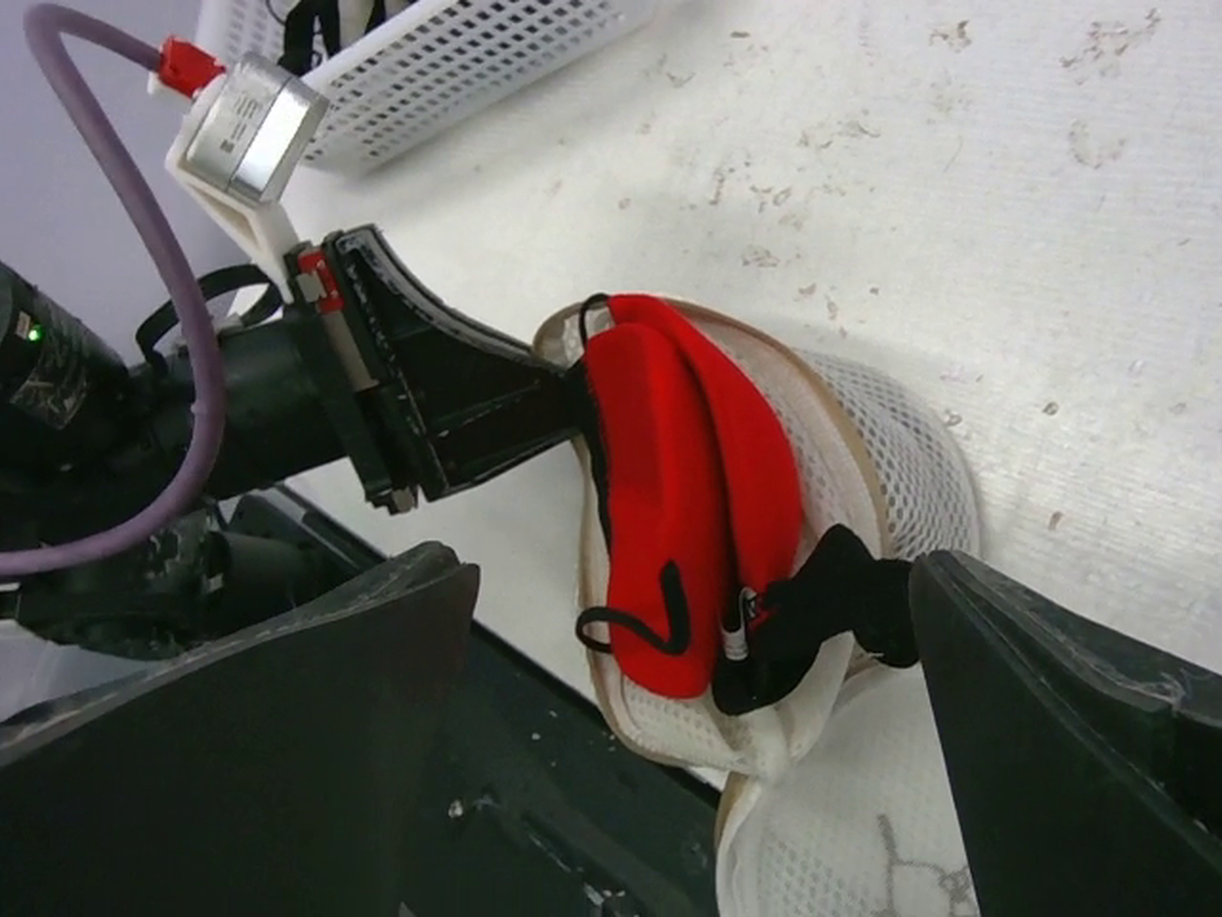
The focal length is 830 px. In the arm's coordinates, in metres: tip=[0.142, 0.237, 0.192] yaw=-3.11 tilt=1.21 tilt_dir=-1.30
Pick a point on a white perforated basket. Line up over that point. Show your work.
White perforated basket: pixel (455, 52)
Going straight down, the gripper lands at: (861, 601)
Error right in the image: about -0.246 m
Error up in the image: about 0.327 m
Image right, in the arm's axes = (cos(yaw), sin(yaw)) = (cos(-3.11), sin(-3.11)) = (-1.000, -0.032)
Image up, in the arm's axes = (-sin(yaw), cos(yaw)) = (0.032, -1.000)
Move = error right * image right + error up * image up = -0.246 * (-1.000, -0.032) + 0.327 * (0.032, -1.000) = (0.256, -0.319) m
Goal = tip + move = (0.142, 0.237) + (0.256, -0.319) = (0.398, -0.082) m
Distance to move = sqrt(0.256^2 + (-0.319)^2) = 0.409 m
Lined up before the move (within 0.02 m)? 0.409 >= 0.02, so no
